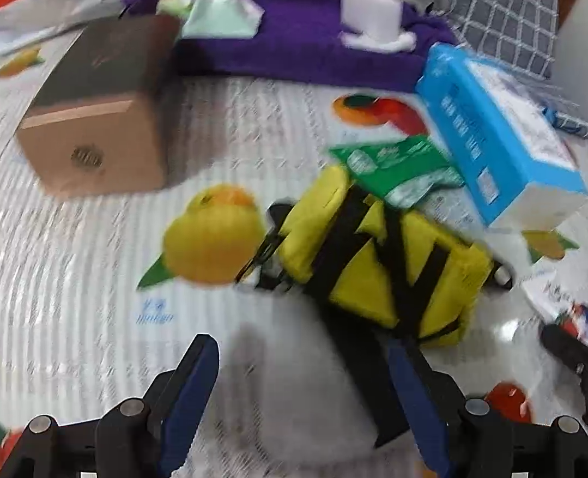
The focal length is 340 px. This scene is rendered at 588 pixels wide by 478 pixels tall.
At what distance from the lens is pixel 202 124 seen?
8.51 inches

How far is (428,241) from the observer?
16.0cm

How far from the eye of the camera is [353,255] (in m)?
0.146

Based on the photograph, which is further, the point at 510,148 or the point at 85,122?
the point at 510,148

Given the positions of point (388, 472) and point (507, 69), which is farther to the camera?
point (507, 69)

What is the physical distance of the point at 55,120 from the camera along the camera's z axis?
0.124 m

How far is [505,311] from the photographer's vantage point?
6.81 inches

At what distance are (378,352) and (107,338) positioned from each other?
0.127m

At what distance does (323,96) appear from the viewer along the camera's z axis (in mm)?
251

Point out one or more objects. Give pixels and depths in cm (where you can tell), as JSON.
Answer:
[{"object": "yellow mesh pouch", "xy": [381, 270]}, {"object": "fruit-print tabletop", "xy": [64, 313], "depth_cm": 13.5}]

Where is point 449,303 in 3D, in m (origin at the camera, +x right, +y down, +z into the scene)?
(0.070, 0.029, 0.139)

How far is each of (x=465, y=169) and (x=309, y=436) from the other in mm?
205

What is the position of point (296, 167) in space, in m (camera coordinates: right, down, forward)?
(0.002, -0.045, 0.206)

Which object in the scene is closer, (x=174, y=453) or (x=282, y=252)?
(x=174, y=453)

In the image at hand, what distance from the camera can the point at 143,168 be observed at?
0.539 ft

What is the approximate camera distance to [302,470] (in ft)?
0.387

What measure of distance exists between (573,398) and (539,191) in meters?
0.142

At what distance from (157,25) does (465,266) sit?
0.761ft
